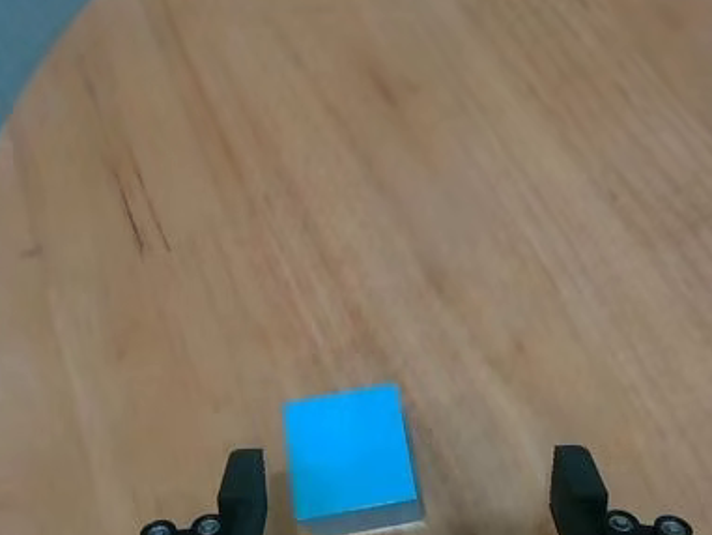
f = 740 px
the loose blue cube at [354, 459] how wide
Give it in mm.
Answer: 31 mm
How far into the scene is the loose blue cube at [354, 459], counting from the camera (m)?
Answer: 0.181 m
